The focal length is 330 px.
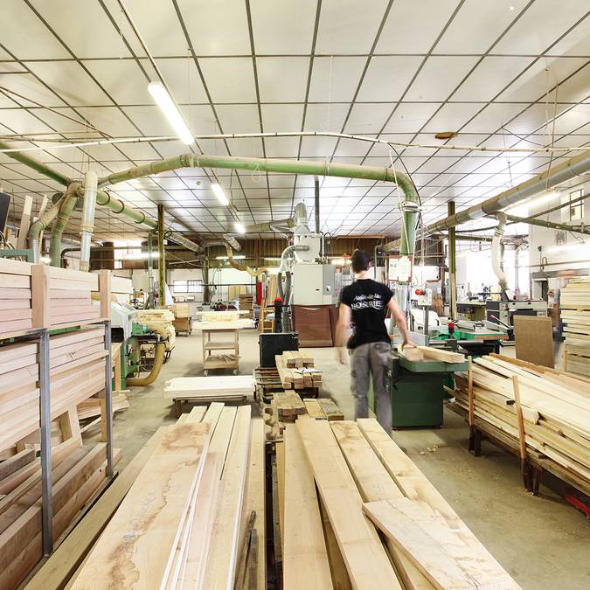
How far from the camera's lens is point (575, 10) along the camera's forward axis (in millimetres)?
3068

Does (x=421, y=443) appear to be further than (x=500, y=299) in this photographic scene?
No

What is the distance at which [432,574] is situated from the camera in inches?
36.7

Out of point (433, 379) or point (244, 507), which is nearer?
point (244, 507)

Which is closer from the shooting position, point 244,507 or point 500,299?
point 244,507

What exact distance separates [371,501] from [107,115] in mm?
5839

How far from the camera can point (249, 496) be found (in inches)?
69.6

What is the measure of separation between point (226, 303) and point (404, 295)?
36.9 feet

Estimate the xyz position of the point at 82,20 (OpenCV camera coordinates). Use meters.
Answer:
(-2.01, -2.60, 3.13)

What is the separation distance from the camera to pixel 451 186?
831cm

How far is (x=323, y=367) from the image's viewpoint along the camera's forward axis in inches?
242

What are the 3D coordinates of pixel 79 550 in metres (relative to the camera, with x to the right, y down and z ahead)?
(-0.87, 1.04, 1.34)

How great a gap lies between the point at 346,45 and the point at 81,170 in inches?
238

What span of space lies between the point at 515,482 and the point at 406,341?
4.47 feet

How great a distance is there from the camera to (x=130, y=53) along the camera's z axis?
3.59m

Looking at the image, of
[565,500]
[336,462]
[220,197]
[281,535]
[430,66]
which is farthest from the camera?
[220,197]

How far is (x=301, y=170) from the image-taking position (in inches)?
236

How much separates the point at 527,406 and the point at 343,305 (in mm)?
1578

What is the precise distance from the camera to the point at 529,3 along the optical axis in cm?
301

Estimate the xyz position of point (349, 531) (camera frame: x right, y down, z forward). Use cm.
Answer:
(19, 83, 116)

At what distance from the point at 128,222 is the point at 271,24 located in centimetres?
1013

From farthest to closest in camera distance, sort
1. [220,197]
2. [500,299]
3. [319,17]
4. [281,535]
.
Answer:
[500,299] > [220,197] > [319,17] > [281,535]

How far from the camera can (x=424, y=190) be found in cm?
870
